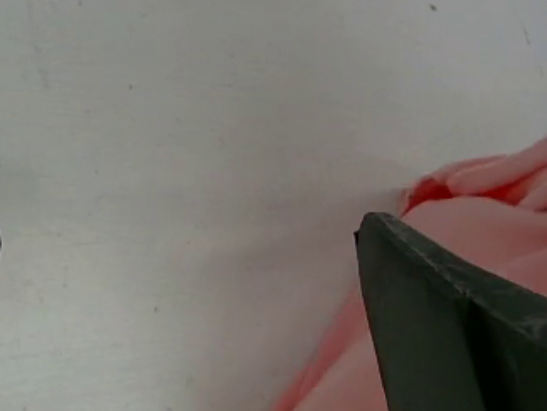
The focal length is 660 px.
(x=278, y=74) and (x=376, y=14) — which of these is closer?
(x=278, y=74)

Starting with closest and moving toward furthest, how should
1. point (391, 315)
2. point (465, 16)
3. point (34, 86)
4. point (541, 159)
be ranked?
1. point (391, 315)
2. point (541, 159)
3. point (34, 86)
4. point (465, 16)

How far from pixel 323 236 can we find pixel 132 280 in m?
0.139

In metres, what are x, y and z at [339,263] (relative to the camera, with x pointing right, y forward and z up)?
(0.043, 0.456, -0.038)

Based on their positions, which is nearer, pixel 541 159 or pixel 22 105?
pixel 541 159

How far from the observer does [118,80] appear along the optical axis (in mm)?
403

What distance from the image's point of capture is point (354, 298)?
0.449 m

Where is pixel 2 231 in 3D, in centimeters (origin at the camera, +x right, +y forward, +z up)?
(-14.7, 34.7, -1.4)

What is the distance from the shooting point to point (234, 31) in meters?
0.457

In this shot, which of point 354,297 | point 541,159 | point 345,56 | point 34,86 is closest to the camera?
point 541,159

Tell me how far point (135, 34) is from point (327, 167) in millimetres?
161

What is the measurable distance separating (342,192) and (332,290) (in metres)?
0.069

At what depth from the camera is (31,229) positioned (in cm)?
35.5

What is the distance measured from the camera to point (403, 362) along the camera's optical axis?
12.3 cm

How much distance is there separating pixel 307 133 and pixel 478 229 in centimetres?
20.1

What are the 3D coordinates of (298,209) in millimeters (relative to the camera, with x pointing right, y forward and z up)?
(16, 449, -2)

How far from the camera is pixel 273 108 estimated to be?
458mm

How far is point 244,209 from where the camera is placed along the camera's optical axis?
0.428 metres

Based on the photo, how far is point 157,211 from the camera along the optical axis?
39.6 cm

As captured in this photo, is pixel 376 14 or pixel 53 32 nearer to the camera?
pixel 53 32

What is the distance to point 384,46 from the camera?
1.734ft

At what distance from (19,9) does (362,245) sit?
12.29 inches

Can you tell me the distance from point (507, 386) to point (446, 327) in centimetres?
1.9
